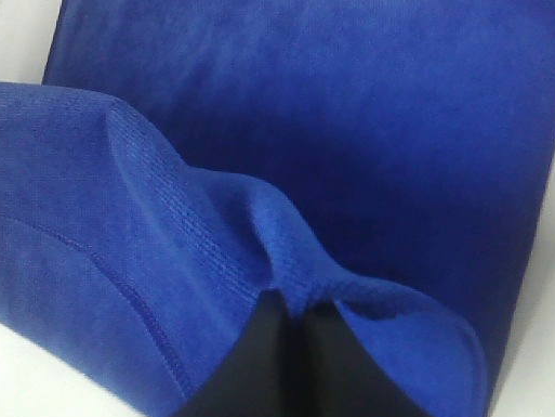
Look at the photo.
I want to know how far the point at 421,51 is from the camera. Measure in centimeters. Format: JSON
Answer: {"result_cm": 22.4}
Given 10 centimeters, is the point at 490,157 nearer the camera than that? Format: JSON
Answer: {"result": false}
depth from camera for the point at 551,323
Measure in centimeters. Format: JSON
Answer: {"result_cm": 21.8}
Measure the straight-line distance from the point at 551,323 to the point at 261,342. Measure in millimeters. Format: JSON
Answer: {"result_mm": 170}
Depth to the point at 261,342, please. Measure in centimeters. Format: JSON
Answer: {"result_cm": 9.3}
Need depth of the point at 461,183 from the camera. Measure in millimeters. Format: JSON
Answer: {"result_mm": 217}
